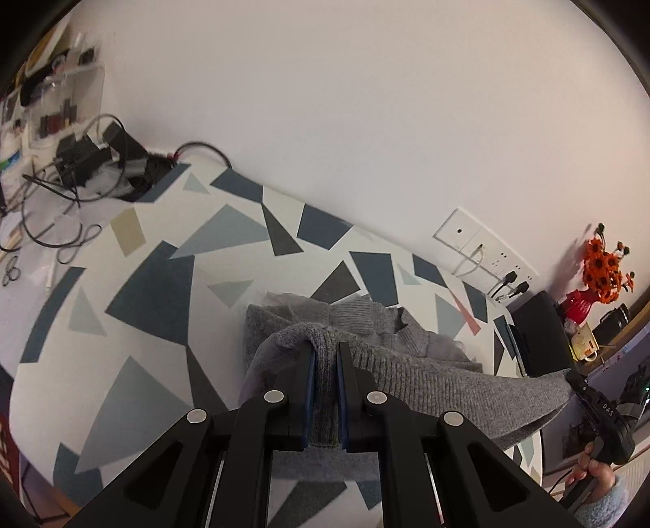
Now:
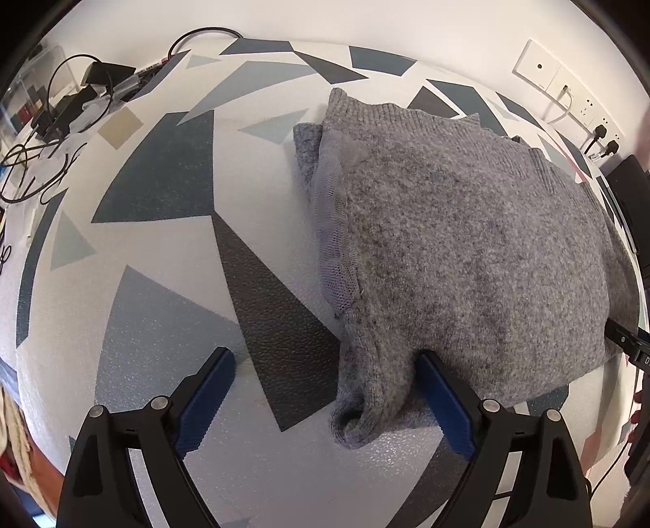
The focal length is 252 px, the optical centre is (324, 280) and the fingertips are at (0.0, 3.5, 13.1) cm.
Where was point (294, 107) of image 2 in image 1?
[245, 275]
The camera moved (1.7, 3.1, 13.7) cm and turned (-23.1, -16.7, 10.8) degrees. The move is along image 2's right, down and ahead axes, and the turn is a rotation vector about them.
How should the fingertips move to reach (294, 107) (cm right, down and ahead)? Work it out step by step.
In image 1: (245, 275)
Lens distortion: too large to triangulate
Depth ≈ 17.9 cm
Right of the camera ≈ -2.6 cm
Down from the camera ≈ -15.0 cm
From the fingertips = (right, down, depth) - fingertips = (-2.6, -15.0, 17.9) - (0.0, 3.5, 13.1) = (-2.6, -18.5, 4.8) cm
Would closing now pinch that exact spot? no
